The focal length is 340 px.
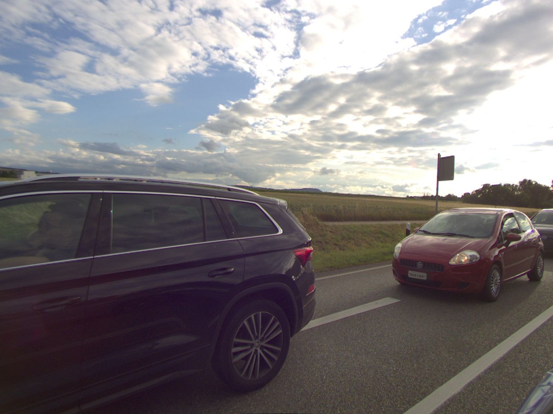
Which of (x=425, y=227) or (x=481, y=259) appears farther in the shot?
(x=425, y=227)

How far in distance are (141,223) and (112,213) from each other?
0.21m

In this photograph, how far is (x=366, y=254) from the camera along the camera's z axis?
10449 mm

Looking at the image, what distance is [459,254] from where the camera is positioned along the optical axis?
5.37 metres

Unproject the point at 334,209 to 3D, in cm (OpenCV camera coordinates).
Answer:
(361, 17, 2133)

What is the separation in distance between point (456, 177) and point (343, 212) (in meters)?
7.87

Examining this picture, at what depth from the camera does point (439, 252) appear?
5463mm

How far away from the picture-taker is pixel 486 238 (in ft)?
18.1

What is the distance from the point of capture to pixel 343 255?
10007 millimetres

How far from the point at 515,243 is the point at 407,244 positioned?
1.83m

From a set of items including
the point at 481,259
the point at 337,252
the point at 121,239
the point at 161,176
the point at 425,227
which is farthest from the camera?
the point at 337,252

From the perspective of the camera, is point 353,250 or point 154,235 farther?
point 353,250

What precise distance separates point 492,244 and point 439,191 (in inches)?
396

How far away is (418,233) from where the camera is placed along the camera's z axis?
251 inches

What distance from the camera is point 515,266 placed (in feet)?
19.5

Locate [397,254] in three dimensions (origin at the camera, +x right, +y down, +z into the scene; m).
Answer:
(2.23, 0.85, 6.29)

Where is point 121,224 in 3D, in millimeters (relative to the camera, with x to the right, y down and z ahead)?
(-1046, 113, 2341)

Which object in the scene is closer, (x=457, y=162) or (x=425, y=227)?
(x=425, y=227)

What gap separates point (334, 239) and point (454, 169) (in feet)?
19.4

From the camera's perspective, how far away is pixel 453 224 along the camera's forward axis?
743cm

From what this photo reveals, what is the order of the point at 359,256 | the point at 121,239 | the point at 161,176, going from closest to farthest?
the point at 121,239 → the point at 161,176 → the point at 359,256

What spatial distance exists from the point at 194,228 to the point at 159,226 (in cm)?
46

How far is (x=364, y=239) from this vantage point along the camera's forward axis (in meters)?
14.6
